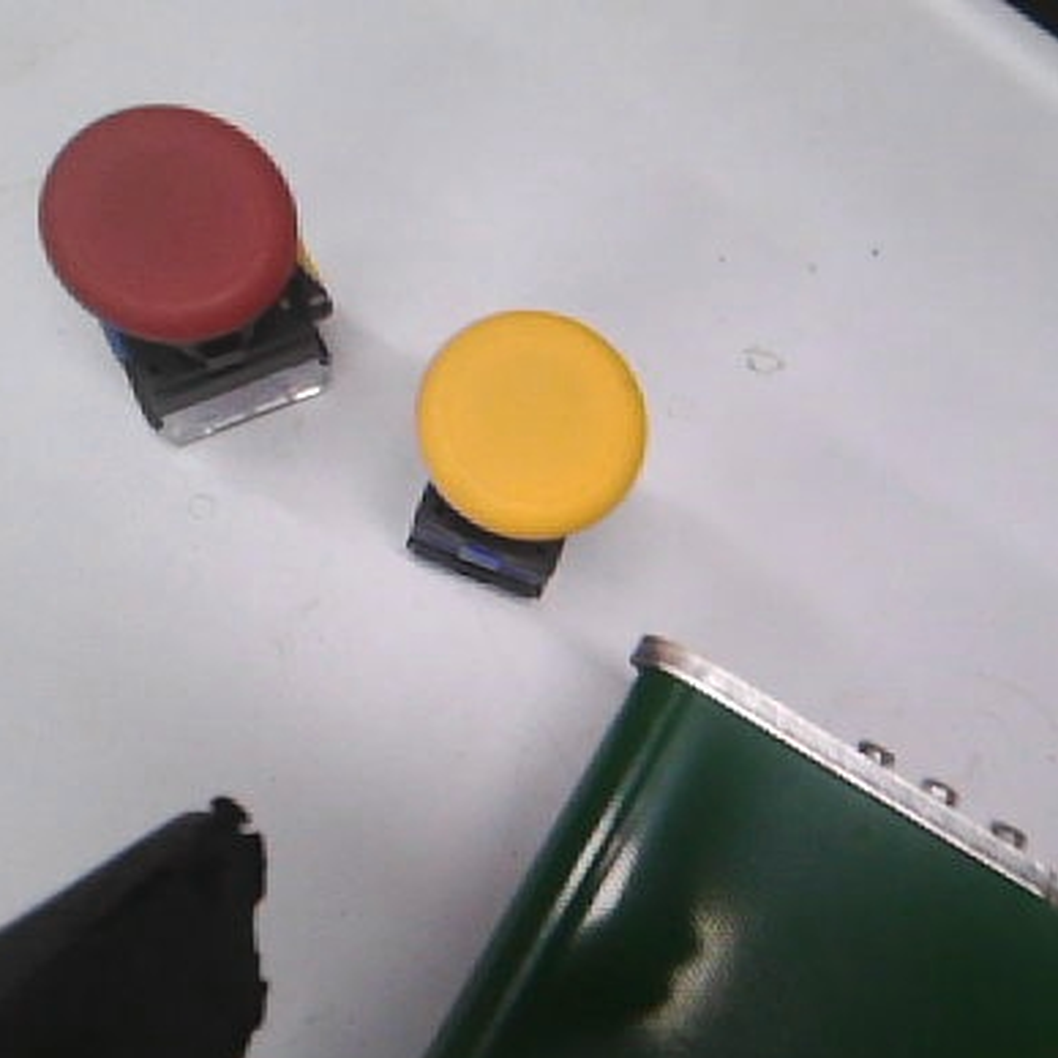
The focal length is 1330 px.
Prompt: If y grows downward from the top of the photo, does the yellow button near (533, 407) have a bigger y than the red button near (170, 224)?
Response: yes

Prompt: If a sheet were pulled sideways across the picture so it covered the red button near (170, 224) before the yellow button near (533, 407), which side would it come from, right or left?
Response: left

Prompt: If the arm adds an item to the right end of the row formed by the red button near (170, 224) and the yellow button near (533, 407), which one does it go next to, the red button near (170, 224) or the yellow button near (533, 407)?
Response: the yellow button

